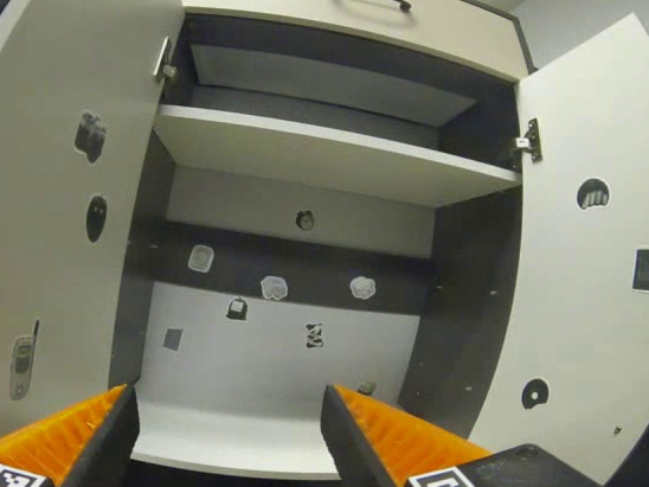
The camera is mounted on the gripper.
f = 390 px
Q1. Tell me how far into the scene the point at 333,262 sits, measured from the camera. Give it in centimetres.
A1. Approximately 64.2 centimetres

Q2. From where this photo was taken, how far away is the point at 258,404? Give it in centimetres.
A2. Approximately 58.4 centimetres

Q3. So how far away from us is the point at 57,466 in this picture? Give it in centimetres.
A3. Approximately 6.8 centimetres

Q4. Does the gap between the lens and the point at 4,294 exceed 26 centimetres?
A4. No

